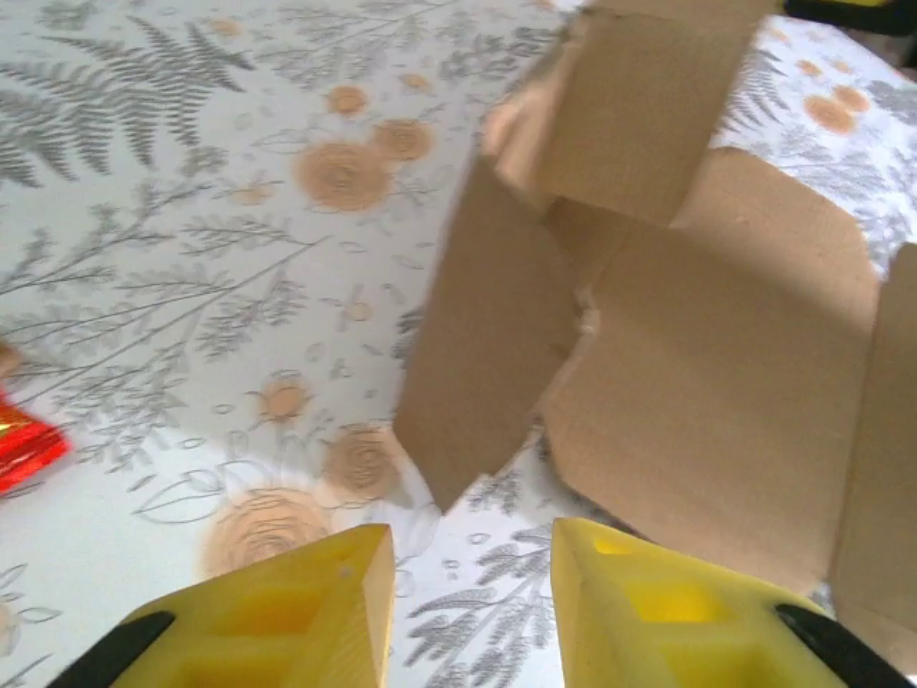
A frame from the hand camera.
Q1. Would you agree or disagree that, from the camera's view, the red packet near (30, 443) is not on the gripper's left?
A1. disagree

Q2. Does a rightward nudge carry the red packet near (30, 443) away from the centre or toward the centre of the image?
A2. toward the centre

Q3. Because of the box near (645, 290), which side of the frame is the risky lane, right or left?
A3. right

